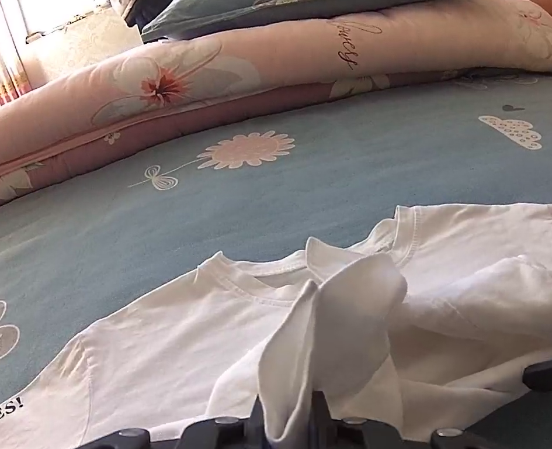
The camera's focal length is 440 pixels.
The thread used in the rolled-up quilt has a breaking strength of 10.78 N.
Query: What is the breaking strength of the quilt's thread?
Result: The quilt's thread has a breaking strength of 10.78 N.
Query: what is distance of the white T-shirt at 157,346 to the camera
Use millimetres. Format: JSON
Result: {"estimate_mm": 320}
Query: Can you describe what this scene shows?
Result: A white garment is spread out on a bed covered with a blue sheet that has flower and cloud designs. A pink floral quilt is folded or rolled up along the far side of the bed. Black gripper parts can be seen at the bottom of the view.
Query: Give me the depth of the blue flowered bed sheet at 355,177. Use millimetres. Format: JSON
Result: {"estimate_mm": 498}
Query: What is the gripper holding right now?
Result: It is holding a pinched-up part of the white garment.
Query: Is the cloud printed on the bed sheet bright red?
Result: No, it's white.
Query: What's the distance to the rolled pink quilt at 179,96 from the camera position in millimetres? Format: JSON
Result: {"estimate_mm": 740}
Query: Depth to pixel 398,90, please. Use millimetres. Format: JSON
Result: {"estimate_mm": 791}
